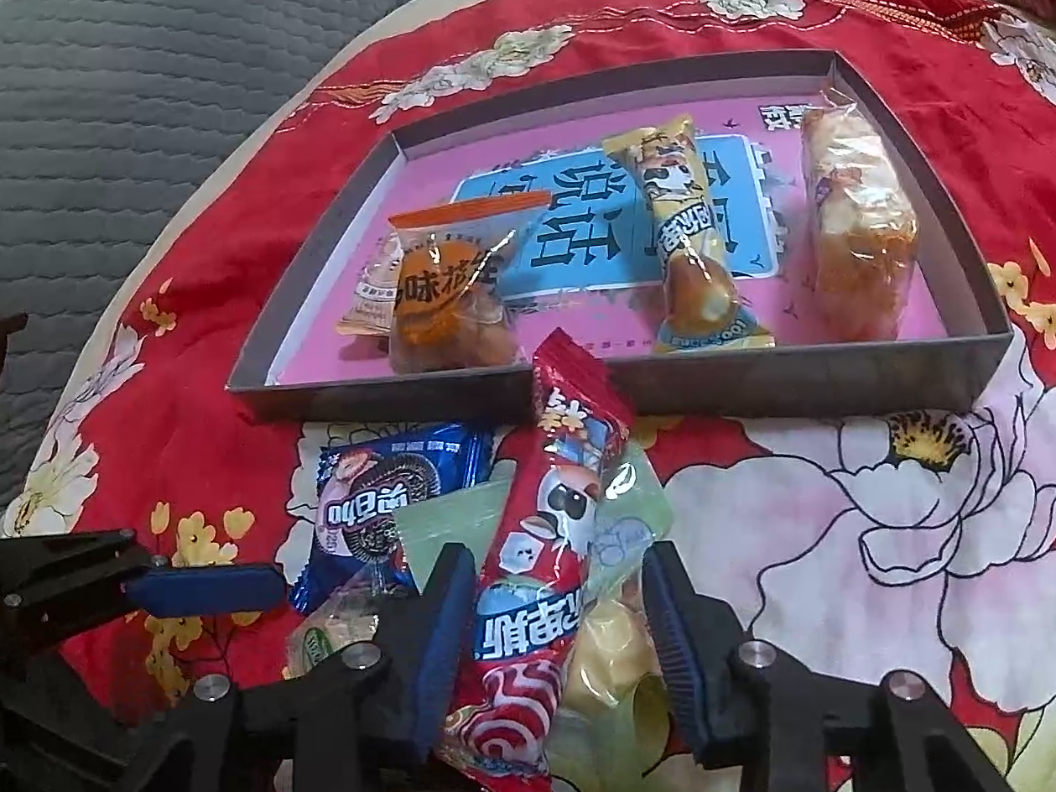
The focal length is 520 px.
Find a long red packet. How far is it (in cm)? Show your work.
Location: (532, 576)
Opposite edges: (486, 556), (585, 577)
Apparent size = √((585 − 486)² + (577 − 556)²) = 101 px
Physical size ≈ 2.2 cm
Distance = focal length × physical size ÷ apparent size = 520 × 2.2 ÷ 101 = 11.3 cm
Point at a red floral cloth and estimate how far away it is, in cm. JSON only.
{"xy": [178, 459], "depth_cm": 22.2}
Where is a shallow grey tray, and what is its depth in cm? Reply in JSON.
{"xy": [802, 379], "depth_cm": 13.4}
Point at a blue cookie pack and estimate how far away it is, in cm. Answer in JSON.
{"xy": [364, 481], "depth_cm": 16.7}
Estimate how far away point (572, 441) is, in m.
0.122
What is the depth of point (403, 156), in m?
0.322
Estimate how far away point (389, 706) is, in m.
0.069
